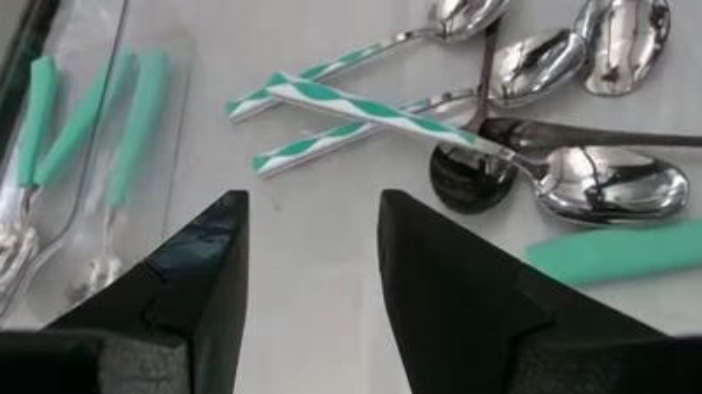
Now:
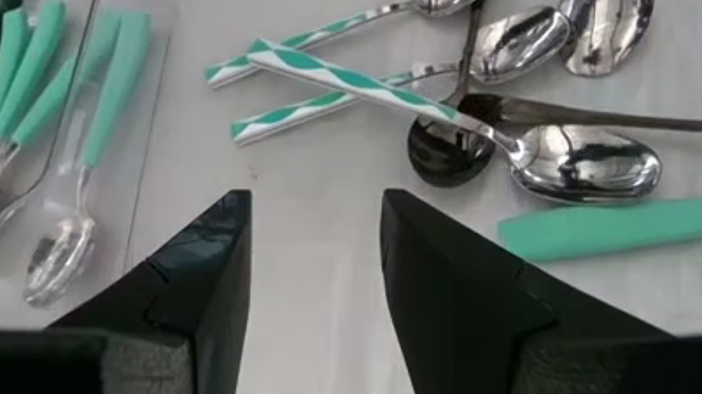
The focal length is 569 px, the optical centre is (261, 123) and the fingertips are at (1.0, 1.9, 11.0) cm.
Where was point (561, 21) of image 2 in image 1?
[577, 42]
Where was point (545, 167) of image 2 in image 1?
[570, 190]
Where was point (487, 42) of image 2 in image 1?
[504, 67]
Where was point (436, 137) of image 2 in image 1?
[459, 163]
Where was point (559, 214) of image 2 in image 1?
[587, 237]
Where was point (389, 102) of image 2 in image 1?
[409, 130]
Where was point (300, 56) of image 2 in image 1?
[318, 88]
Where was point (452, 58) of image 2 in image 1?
[470, 83]
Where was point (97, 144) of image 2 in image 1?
[120, 183]
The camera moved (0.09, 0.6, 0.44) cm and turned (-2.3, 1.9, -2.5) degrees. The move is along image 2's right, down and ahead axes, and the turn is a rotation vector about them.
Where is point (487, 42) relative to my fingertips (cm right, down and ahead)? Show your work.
Same point in image 1: (504, 67)
Lens distortion: small
With the camera's turn undone = (504, 67) rotated by (2.3, -1.9, 2.5) degrees = (486, 55)
Shift in y = 55 - 42 = 13 px
Pixels from centre = 55 - 123 = -68 px
Depth = (focal length * move down - pixels from centre * move ahead) / shift = (569 * 0.6 - (-68) * 0.44) / 13 = (341.4 - (-29.92)) / 13 = 371.32 / 13 = 28.6 cm
Right of the camera = (x - centre x) * depth / focal length = (487 - 261) * 28.6 / 569 = 11.4 cm
Down from the camera = (y - centre y) * depth / focal length = (42 - 123) * 28.6 / 569 = -4.1 cm
Offset = (right, down, depth) - fingertips = (11.4, -4.1, 28.6) - (1.0, 1.9, 11.0) = (10.4, -6.0, 17.6) cm
Would the fingertips close on that exact spot? no
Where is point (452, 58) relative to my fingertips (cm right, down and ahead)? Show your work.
Same point in image 1: (470, 83)
Lens distortion: small, but the parallax is too slight for a reliable depth
Depth: about 29.8 cm
Right of the camera = (x - centre x) * depth / focal length = (452 - 261) * 29.8 / 569 = 10.0 cm
Down from the camera = (y - centre y) * depth / focal length = (58 - 123) * 29.8 / 569 = -3.4 cm
Offset = (right, down, depth) - fingertips = (10.0, -3.4, 29.8) - (1.0, 1.9, 11.0) = (9.0, -5.3, 18.8) cm
Would the fingertips close on that exact spot? no
